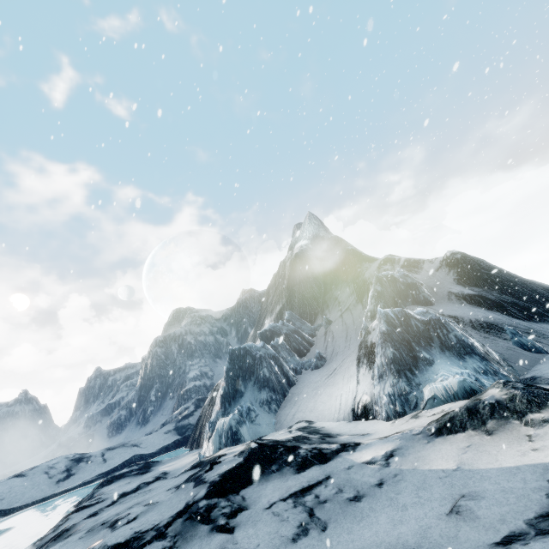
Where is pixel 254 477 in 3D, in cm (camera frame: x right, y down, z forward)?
(-69, 691, 935)

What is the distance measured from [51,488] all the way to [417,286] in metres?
41.2

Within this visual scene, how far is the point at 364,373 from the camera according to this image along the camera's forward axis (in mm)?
18391

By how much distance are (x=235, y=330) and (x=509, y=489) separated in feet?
243

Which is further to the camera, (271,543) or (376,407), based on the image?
(376,407)

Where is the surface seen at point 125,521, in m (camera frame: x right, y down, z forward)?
(-4.77, 7.92, 8.79)

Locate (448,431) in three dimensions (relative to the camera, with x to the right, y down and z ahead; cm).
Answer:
(546, 495, 862)

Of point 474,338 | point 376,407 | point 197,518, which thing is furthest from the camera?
point 474,338

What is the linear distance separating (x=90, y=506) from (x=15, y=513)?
601 inches

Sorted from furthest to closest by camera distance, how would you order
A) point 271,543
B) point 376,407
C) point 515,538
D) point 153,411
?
1. point 153,411
2. point 376,407
3. point 271,543
4. point 515,538

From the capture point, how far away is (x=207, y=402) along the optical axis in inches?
1157

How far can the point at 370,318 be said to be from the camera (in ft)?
83.1

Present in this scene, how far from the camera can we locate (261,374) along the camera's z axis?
23.7 m

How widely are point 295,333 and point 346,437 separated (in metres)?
20.6

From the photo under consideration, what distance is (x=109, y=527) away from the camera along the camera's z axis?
28.9 feet

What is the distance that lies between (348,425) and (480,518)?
35.3 feet

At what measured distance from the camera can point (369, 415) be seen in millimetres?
14922

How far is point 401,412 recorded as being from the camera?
1319 cm

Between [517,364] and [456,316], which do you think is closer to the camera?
[517,364]

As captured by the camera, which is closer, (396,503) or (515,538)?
(515,538)

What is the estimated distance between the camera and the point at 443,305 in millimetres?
23719

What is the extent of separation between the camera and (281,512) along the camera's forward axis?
7062 mm

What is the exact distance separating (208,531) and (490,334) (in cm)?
2056
